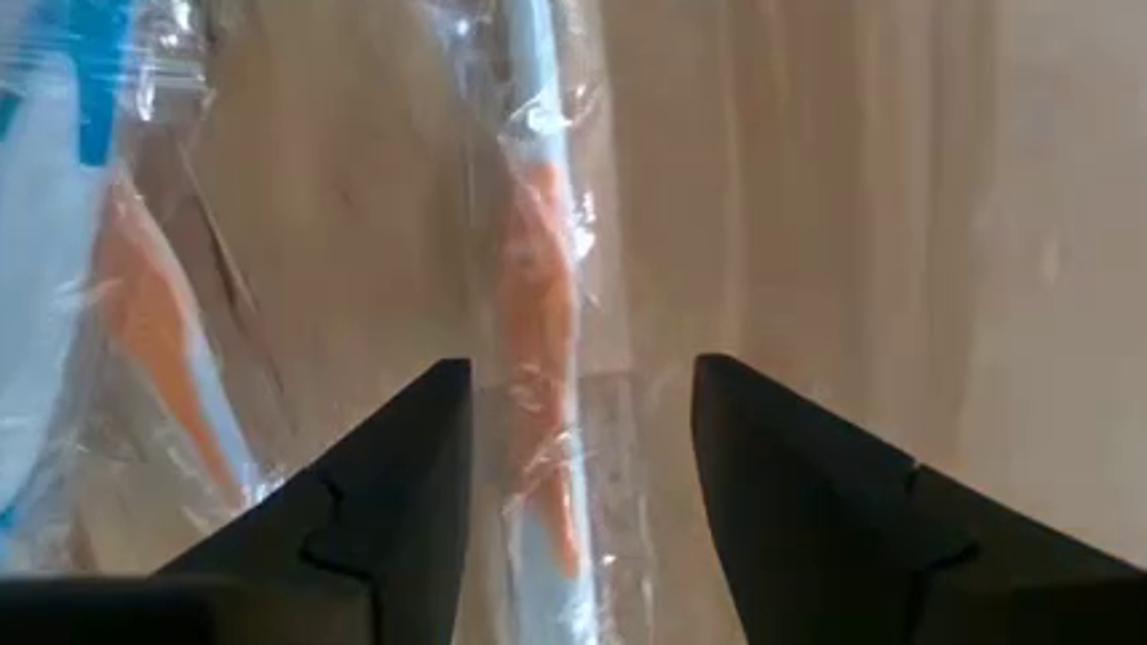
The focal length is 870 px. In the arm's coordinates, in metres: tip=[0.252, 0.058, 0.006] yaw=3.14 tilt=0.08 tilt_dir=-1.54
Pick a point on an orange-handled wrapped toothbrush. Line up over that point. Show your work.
Orange-handled wrapped toothbrush: pixel (533, 266)
Spot straight below the gripper: (587, 334)
Error right in the picture ≈ -0.008 m
Error up in the picture ≈ 0.011 m
Picture right, in the arm's axes = (cos(yaw), sin(yaw)) = (cos(3.14), sin(3.14)) = (-1.000, 0.002)
Picture up, in the arm's axes = (-sin(yaw), cos(yaw)) = (-0.002, -1.000)
Move = error right · picture right + error up · picture up = -0.008 · (-1.000, 0.002) + 0.011 · (-0.002, -1.000) = (0.008, -0.011) m
Goal = tip + move = (0.252, 0.058) + (0.008, -0.011) = (0.260, 0.047) m
Distance to move = √(0.008² + (-0.011)²) = 0.014 m
Lined up already (within 0.02 m)? 0.014 < 0.02, so yes
